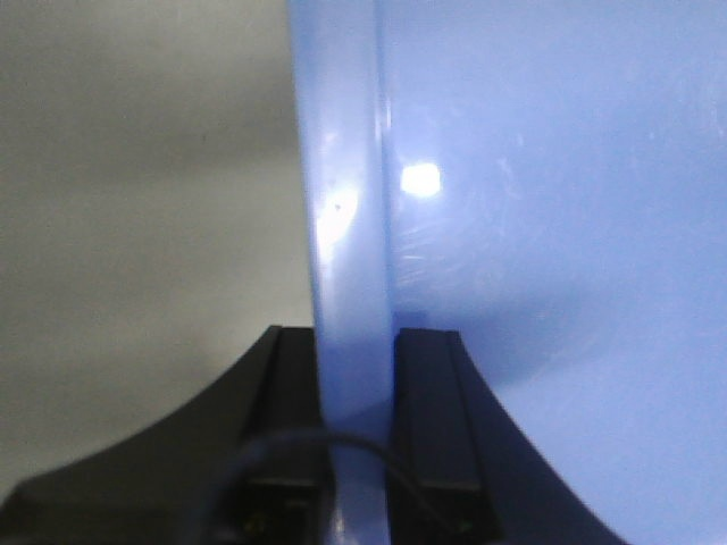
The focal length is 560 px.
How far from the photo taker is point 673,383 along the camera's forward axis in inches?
5.63

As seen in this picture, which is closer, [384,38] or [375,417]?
[375,417]

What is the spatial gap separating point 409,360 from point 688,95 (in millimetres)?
91

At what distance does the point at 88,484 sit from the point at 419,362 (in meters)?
0.055

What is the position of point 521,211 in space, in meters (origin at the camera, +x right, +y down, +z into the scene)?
(0.038, -0.008, 0.125)

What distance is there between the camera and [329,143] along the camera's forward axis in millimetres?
88

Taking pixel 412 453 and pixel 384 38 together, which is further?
pixel 384 38

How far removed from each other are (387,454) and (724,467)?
0.116 metres

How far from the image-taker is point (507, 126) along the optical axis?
0.120m

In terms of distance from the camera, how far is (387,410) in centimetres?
9.1

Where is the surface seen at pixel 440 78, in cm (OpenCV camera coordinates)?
(1.9, -3.6, 11.8)

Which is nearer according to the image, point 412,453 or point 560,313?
point 412,453

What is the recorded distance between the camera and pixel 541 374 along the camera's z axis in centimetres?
13.6

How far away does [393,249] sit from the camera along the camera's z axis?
12.6 cm

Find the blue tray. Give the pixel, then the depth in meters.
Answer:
(545, 227), 0.127 meters

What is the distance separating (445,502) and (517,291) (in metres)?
0.071

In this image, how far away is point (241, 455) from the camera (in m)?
0.070

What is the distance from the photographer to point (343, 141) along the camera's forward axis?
87 mm
